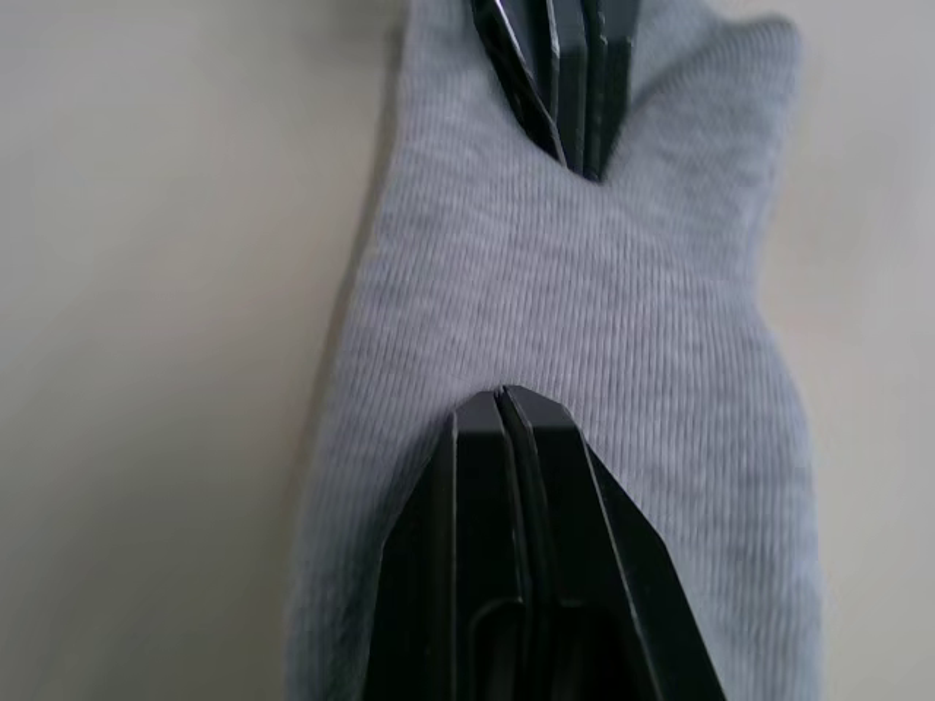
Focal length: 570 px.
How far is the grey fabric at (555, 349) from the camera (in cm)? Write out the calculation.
Physical size ≈ 7.5 cm
Opposite edges: (341, 350), (776, 349)
Size in the image = √((776 − 341)² + (350 − 349)²) = 435 px
Depth = focal length × physical size / size in the image = 570 × 7.5 / 435 = 9.8 cm
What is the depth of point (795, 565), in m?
0.08
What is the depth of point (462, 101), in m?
0.12
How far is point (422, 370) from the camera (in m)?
0.09
